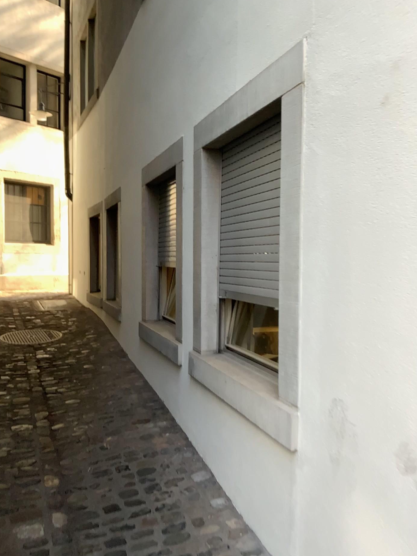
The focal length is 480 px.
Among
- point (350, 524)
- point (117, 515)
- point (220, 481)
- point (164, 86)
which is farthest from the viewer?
point (164, 86)

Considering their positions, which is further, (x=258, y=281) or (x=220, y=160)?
(x=220, y=160)

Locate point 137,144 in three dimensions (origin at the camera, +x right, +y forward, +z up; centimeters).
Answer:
(-63, 428, 119)

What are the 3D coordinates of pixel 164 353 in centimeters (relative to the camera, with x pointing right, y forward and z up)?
(-32, 352, -55)

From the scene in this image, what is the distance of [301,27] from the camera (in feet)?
5.52

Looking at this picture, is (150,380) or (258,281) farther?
(150,380)

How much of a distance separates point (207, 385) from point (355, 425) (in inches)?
51.1

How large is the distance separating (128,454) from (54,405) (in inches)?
38.2

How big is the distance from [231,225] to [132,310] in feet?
7.08

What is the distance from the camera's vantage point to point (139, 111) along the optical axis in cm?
421

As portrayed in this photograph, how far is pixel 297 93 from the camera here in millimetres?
1694

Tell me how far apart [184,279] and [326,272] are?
4.97ft

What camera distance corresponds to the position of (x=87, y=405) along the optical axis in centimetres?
344

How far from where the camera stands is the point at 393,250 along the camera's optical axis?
125cm

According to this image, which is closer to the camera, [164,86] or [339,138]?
[339,138]

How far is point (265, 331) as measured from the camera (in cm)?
237

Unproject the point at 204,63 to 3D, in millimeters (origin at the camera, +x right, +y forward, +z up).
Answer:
(-20, 2646, 1179)

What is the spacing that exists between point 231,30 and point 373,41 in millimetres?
1154

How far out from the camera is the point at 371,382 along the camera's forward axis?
1340 mm

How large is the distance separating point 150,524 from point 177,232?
67.8 inches

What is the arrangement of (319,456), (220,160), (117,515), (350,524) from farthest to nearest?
1. (220,160)
2. (117,515)
3. (319,456)
4. (350,524)

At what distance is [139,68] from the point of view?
168 inches

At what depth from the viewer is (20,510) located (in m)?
2.21
